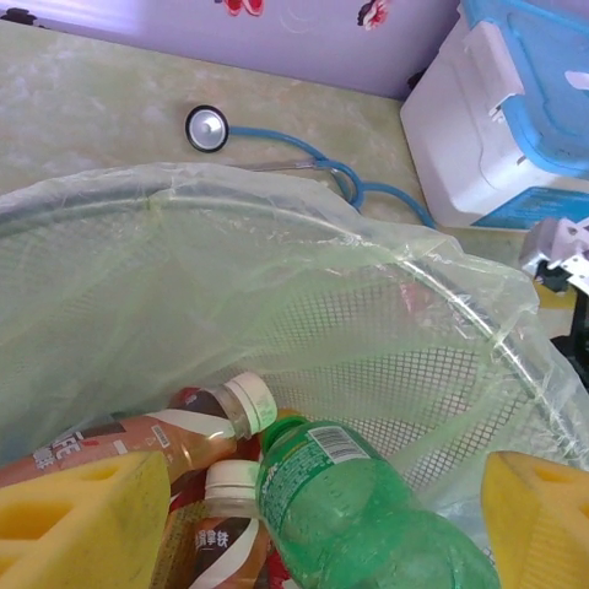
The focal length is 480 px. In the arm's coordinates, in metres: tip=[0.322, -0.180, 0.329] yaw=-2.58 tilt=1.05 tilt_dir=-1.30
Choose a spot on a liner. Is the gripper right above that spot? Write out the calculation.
Liner: at (331, 282)
Where the gripper would land: (130, 510)
Gap right in the picture ≈ 0.024 m
Gap up in the picture ≈ 0.063 m
Picture right, in the arm's axes = (cos(yaw), sin(yaw)) = (cos(-2.58), sin(-2.58)) = (-0.846, -0.533)
Picture up, in the arm's axes = (-sin(yaw), cos(yaw)) = (0.533, -0.846)
Move = gap right × picture right + gap up × picture up = 0.024 × (-0.846, -0.533) + 0.063 × (0.533, -0.846) = (0.013, -0.066) m
New position = tip + move = (0.322, -0.180) + (0.013, -0.066) = (0.335, -0.246) m
Distance to move = √(0.013² + (-0.066)²) = 0.067 m
Lined up (within 0.02 m)? 0.067 ≥ 0.02, so no
